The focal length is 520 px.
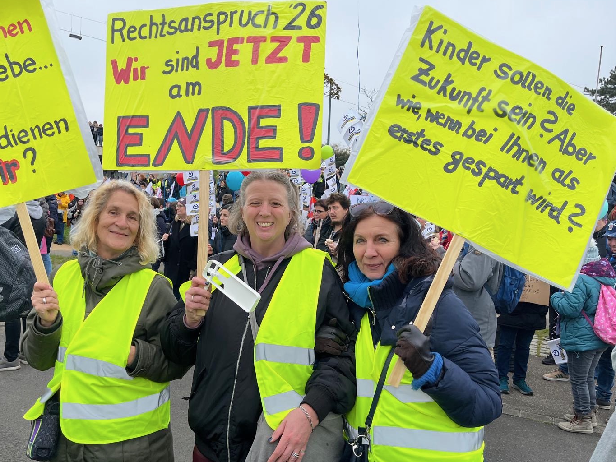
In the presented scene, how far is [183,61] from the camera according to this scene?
7.63 ft

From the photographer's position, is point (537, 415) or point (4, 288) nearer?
point (4, 288)

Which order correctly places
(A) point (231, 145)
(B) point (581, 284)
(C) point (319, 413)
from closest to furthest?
(C) point (319, 413) → (A) point (231, 145) → (B) point (581, 284)

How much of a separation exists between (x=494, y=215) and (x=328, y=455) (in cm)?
112

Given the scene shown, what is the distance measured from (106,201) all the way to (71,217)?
14.5m

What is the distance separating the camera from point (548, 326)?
8.64m

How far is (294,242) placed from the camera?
2.24 m

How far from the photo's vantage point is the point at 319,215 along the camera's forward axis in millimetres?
7977

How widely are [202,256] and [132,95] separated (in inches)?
32.1

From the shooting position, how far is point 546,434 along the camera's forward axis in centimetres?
473

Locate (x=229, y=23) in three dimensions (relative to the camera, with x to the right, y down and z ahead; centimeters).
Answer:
(-35, -92, 231)

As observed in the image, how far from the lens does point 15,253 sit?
3098 millimetres

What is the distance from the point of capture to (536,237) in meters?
2.05

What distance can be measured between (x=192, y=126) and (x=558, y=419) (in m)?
4.65

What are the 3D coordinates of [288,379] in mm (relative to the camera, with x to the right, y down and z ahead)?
(-77, 581, 2017)

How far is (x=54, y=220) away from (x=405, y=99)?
13081 millimetres

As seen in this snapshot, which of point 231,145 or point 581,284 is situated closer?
point 231,145

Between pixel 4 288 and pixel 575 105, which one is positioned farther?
pixel 4 288

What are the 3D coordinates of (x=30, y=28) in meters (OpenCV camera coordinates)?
(-1.22, -0.89, 2.25)

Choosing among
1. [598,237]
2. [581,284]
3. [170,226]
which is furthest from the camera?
[170,226]

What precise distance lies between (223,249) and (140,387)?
512cm

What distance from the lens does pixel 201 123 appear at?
229 cm

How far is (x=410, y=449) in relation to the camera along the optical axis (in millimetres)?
1862
